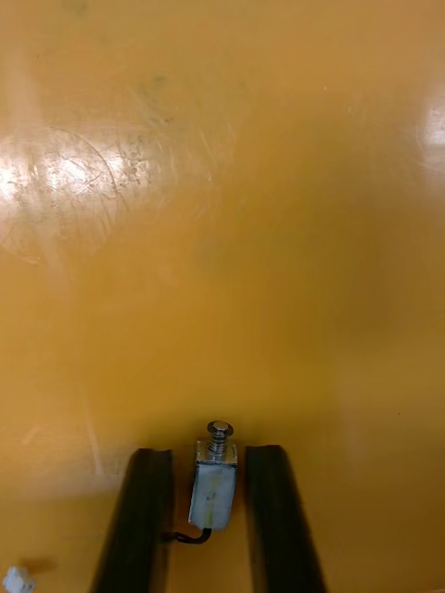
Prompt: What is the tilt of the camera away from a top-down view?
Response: 14°

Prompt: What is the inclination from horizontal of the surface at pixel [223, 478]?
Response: 4°

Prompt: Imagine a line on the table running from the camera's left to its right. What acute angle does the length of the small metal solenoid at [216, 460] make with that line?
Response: 83°

